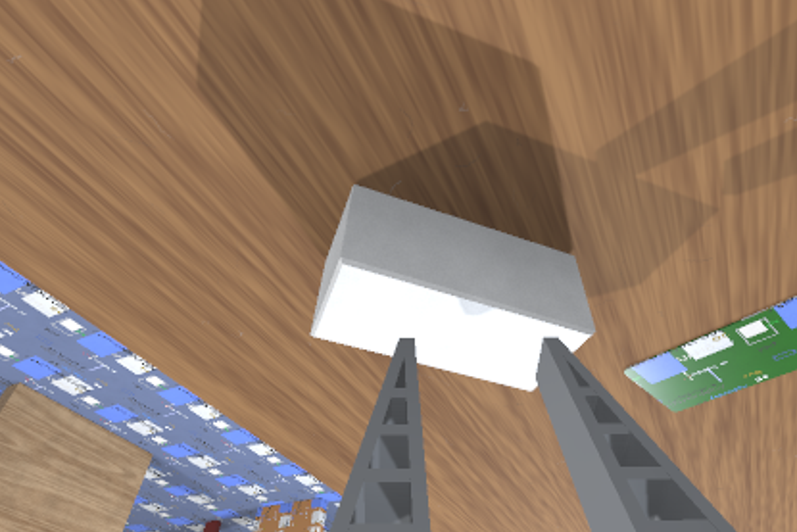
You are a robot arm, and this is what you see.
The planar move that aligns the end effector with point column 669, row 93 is 55 mm right and 71 mm up.
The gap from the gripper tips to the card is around 155 mm.
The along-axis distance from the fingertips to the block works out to 11 mm.
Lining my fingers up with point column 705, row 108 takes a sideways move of 67 mm right.
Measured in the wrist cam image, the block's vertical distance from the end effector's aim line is 18 mm up.
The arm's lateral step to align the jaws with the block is 8 mm left.
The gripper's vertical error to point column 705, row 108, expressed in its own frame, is 67 mm up.
